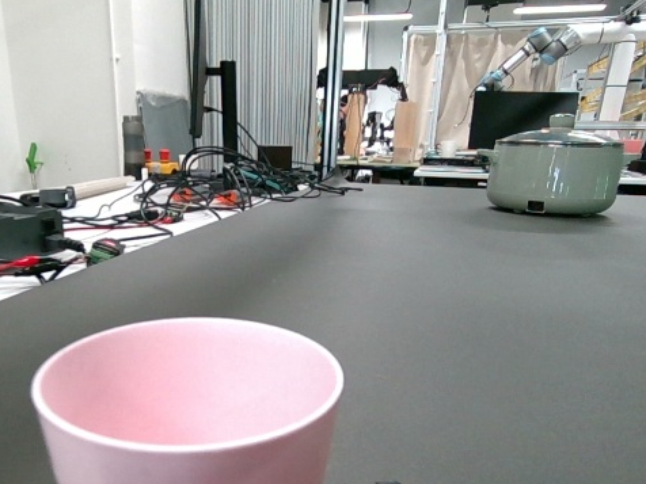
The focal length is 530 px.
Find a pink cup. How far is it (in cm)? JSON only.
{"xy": [189, 425], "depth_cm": 16.8}
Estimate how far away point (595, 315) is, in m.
0.444
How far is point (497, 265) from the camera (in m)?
0.619
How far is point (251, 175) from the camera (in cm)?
135.0
